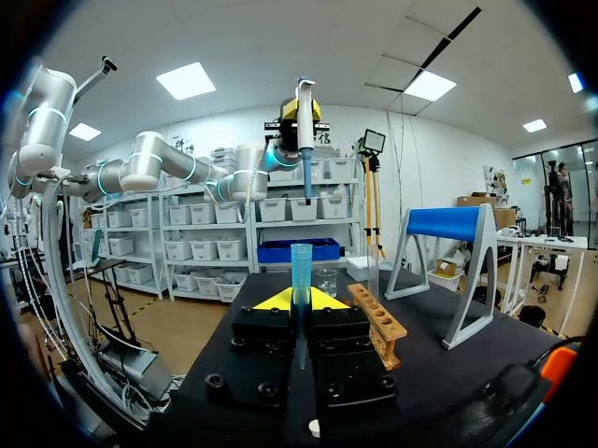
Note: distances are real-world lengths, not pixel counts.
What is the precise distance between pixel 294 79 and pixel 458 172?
316.9 cm

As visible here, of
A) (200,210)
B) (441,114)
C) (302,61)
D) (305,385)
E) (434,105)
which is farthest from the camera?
(441,114)

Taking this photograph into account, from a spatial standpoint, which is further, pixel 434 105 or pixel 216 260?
pixel 434 105

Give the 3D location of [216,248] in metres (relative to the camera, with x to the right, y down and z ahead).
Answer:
(-1.020, 0.359, 2.147)

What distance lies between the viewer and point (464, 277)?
2.009 metres

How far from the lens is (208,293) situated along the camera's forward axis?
1970mm

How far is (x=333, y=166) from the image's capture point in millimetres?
2056

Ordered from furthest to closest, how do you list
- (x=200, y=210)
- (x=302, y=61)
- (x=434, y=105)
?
1. (x=434, y=105)
2. (x=200, y=210)
3. (x=302, y=61)

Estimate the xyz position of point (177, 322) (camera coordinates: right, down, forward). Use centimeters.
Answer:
(-127.4, 105.6, 148.5)

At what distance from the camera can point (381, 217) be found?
8.575ft

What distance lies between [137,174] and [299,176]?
1785 mm

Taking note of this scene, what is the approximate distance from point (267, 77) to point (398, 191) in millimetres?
2343

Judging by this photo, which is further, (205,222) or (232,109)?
(232,109)

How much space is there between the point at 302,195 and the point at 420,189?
1860mm

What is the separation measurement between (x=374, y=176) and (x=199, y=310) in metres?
2.558

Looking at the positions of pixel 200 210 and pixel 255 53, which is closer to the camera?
pixel 255 53

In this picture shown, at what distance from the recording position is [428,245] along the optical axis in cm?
259.7

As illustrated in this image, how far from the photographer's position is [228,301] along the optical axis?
6.144 ft

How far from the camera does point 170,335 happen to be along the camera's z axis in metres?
1.241

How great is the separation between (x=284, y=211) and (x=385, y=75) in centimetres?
203.7

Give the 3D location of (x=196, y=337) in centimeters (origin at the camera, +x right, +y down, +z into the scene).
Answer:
(-92.8, 104.2, 130.4)

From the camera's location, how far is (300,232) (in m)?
2.574

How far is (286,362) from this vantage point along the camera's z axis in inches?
2.40
